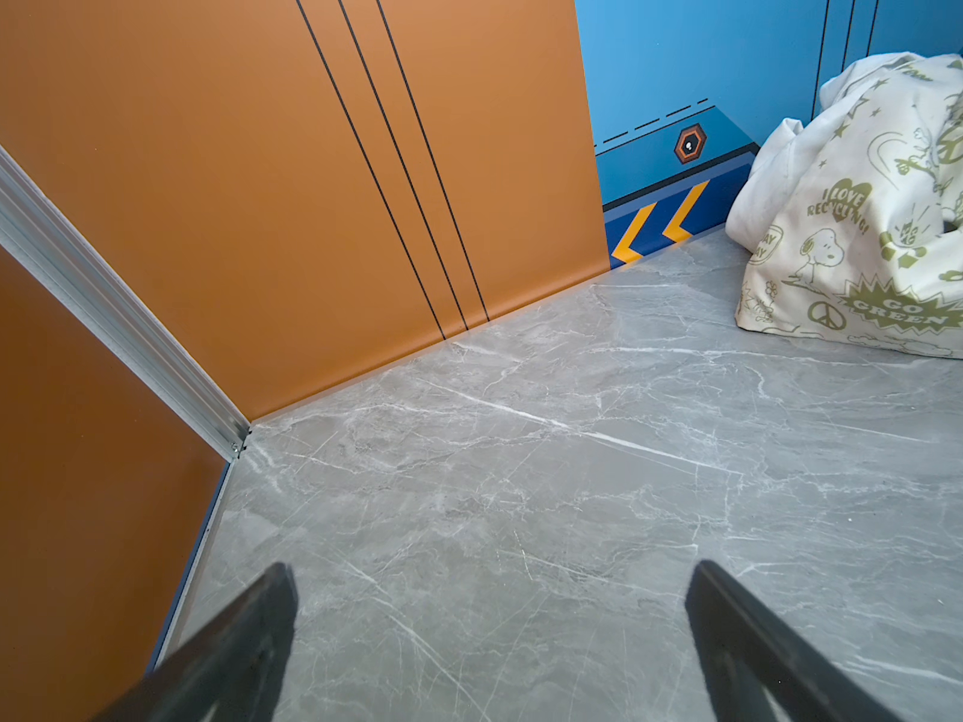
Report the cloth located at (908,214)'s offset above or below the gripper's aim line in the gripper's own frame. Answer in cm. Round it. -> Shift 4 cm up.
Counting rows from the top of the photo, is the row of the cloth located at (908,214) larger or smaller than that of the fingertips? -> The row number is smaller for the cloth located at (908,214).
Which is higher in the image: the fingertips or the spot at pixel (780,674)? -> In the image, the fingertips appear higher than the spot at pixel (780,674).
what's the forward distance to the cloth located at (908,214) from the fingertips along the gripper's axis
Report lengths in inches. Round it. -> 9 in from the fingertips.
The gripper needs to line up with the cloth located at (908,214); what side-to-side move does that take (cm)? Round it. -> Best guess: 30 cm right.
